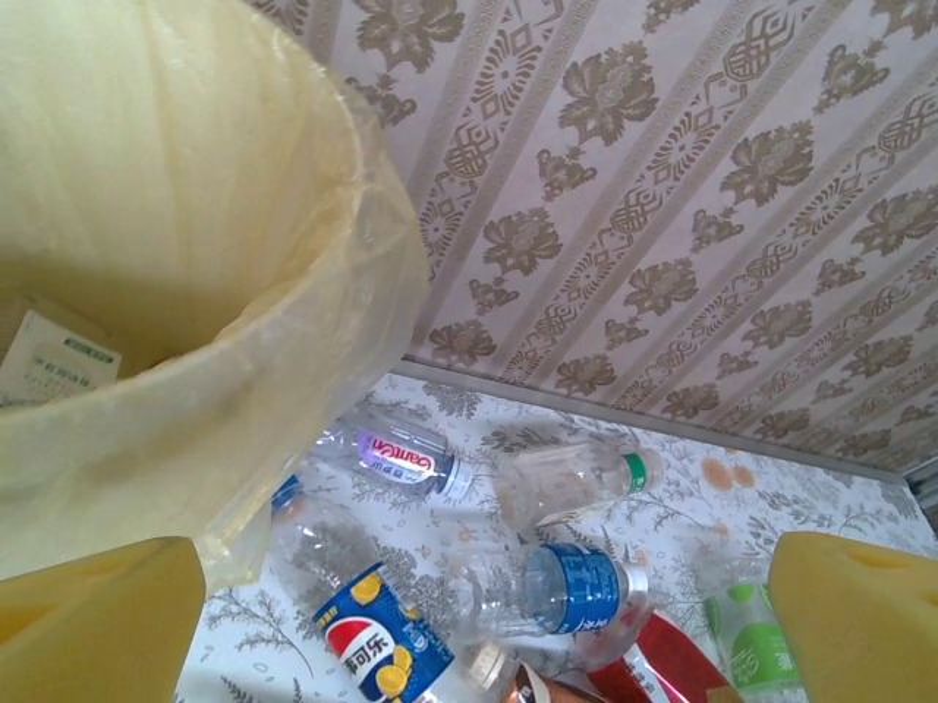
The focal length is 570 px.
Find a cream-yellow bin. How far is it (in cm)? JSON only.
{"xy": [207, 201], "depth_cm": 32.6}
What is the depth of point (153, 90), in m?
0.289
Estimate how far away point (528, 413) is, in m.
0.578
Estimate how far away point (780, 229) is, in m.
0.470
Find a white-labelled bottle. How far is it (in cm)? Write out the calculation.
Position in the image: (548, 484)
Edge pixels: (572, 445), (587, 514)
Size in pixels = sqrt((587 - 572)^2 + (514 - 445)^2) = 71 px
Actual size: about 5.8 cm
Distance = focal length * actual size / size in pixels = 570 * 5.8 / 71 = 46.6 cm
